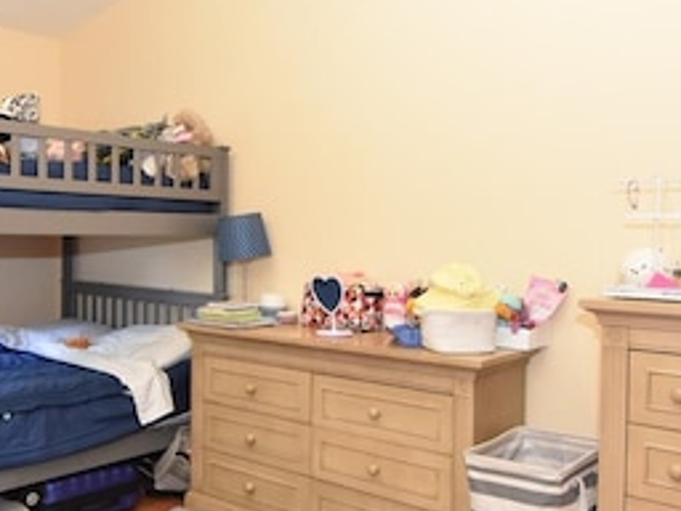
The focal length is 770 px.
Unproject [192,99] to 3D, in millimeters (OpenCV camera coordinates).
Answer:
(-807, -833, 4117)

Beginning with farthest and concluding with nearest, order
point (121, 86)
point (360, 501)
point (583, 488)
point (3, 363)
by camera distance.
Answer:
1. point (121, 86)
2. point (3, 363)
3. point (360, 501)
4. point (583, 488)

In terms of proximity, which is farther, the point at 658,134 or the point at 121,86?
the point at 121,86

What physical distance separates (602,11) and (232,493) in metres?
2.36

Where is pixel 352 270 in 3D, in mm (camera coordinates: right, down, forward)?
(40, 67, 3479)

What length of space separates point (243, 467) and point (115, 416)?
63 cm

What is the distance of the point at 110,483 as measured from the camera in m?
3.38

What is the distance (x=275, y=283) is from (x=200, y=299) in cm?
55

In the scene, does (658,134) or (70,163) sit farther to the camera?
(70,163)

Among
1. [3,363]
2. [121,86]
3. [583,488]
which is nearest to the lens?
[583,488]

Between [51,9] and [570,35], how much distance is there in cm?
303

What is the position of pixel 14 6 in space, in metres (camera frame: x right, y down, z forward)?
(-1.89, -1.43, 4.34)

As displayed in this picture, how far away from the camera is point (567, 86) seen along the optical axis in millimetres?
2877

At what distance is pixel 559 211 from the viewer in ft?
9.50

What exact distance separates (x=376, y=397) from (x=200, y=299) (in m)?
1.61

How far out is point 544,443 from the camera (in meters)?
2.78

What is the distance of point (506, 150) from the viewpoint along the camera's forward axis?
119 inches

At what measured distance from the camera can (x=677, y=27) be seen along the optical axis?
2.66 m

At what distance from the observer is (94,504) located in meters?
3.32

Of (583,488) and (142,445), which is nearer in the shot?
(583,488)

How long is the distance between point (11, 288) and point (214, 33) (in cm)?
205

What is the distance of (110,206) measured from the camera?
343cm

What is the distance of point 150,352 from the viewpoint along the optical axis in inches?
141
